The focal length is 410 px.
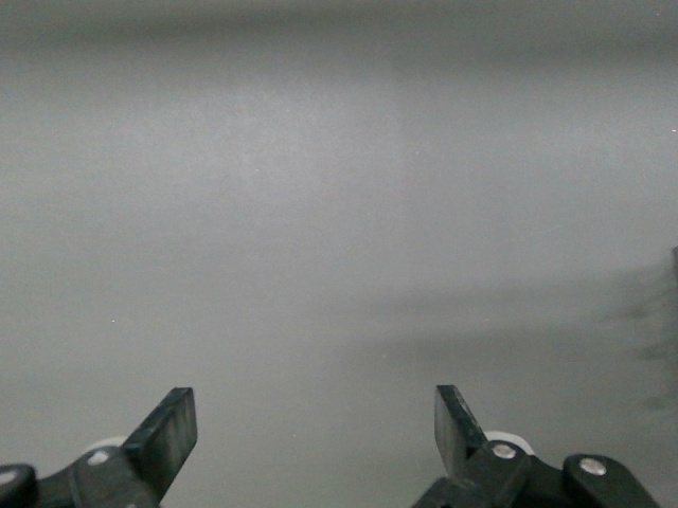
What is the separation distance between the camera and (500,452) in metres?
0.104

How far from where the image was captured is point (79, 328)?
0.610 meters

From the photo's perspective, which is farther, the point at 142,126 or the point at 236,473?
the point at 236,473

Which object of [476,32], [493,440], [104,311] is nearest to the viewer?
[493,440]

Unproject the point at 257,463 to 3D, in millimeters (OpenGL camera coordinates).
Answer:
(-131, -317, -633)

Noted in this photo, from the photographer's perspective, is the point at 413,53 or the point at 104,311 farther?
the point at 104,311

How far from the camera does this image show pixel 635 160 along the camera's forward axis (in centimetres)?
56.4

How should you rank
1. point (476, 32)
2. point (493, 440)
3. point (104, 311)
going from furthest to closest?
point (104, 311) > point (476, 32) > point (493, 440)

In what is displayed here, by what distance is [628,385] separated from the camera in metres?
0.606

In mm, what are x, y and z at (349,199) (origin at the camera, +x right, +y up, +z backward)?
(9, 83, -579)

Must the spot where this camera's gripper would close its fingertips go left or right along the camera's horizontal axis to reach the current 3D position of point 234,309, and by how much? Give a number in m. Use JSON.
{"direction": "left", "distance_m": 0.147}

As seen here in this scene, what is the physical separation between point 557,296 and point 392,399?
0.934 ft

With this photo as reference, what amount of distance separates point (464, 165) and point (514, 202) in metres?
0.088

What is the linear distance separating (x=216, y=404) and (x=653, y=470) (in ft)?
2.205

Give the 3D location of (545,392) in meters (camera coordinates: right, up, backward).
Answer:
(0.303, -0.200, -0.610)

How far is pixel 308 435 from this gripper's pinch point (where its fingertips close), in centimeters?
50.7

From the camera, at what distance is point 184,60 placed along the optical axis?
0.558 meters

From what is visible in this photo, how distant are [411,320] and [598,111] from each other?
38.6 centimetres

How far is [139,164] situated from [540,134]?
562 millimetres

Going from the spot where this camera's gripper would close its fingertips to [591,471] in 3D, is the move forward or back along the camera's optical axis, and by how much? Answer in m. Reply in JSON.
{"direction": "back", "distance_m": 0.071}

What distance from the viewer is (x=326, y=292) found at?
1.956 ft

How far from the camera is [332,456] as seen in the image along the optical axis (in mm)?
629

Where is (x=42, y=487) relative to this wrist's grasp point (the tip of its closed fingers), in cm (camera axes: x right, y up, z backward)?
(-6.4, 0.5, 6.3)

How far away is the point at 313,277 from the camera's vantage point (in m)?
0.594

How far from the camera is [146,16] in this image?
55.1cm

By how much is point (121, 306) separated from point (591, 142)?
0.712 meters
